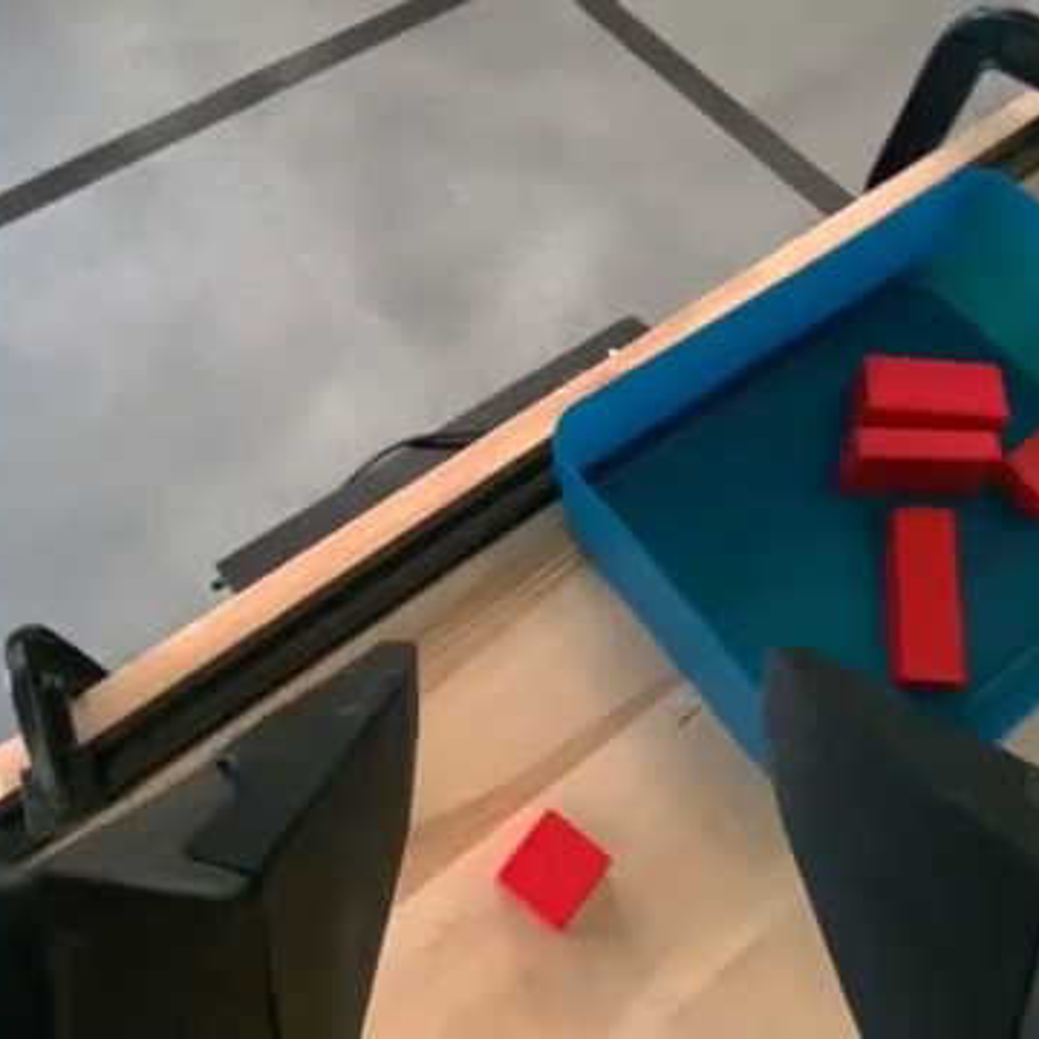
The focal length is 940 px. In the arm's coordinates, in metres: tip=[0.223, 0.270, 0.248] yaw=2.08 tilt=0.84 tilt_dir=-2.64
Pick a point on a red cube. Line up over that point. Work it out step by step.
Red cube: pixel (558, 864)
Going straight down, the gripper lands at: (552, 908)
Error right in the image ~ 0.002 m
Error up in the image ~ 0.014 m
Image right, in the arm's axes = (cos(yaw), sin(yaw)) = (cos(2.08), sin(2.08)) = (-0.487, 0.873)
Image up, in the arm's axes = (-sin(yaw), cos(yaw)) = (-0.873, -0.487)
Move = error right * image right + error up * image up = 0.002 * (-0.487, 0.873) + 0.014 * (-0.873, -0.487) = (-0.013, -0.005) m
Target = tip + move = (0.223, 0.270) + (-0.013, -0.005) = (0.210, 0.265) m
Distance to move = sqrt((-0.013)**2 + (-0.005)**2) = 0.014 m
Lined up before the move (within 0.02 m)? 0.014 < 0.02, so yes
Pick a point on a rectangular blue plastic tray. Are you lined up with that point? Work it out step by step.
Rectangular blue plastic tray: pixel (720, 529)
Going straight down, the gripper lands at: (552, 908)
Error right in the image ~ 0.075 m
Error up in the image ~ 0.155 m
Image right, in the arm's axes = (cos(yaw), sin(yaw)) = (cos(2.08), sin(2.08)) = (-0.487, 0.873)
Image up, in the arm's axes = (-sin(yaw), cos(yaw)) = (-0.873, -0.487)
Move = error right * image right + error up * image up = 0.075 * (-0.487, 0.873) + 0.155 * (-0.873, -0.487) = (-0.172, -0.010) m
Target = tip + move = (0.223, 0.270) + (-0.172, -0.010) = (0.051, 0.260) m
Distance to move = sqrt((-0.172)**2 + (-0.010)**2) = 0.172 m
Lined up (within 0.02 m)? 0.172 >= 0.02, so no
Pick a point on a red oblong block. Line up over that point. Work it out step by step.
Red oblong block: pixel (924, 532)
Going straight down, the gripper lands at: (552, 908)
Error right in the image ~ 0.158 m
Error up in the image ~ 0.146 m
Image right, in the arm's axes = (cos(yaw), sin(yaw)) = (cos(2.08), sin(2.08)) = (-0.487, 0.873)
Image up, in the arm's axes = (-sin(yaw), cos(yaw)) = (-0.873, -0.487)
Move = error right * image right + error up * image up = 0.158 * (-0.487, 0.873) + 0.146 * (-0.873, -0.487) = (-0.204, 0.067) m
Target = tip + move = (0.223, 0.270) + (-0.204, 0.067) = (0.019, 0.337) m
Distance to move = sqrt((-0.204)**2 + 0.067**2) = 0.215 m
Lined up before the move (within 0.02 m)? 0.215 >= 0.02, so no
